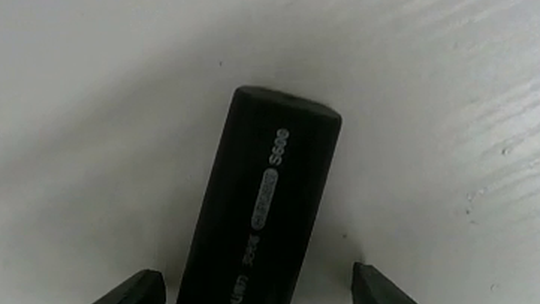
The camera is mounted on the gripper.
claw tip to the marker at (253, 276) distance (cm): 1.4
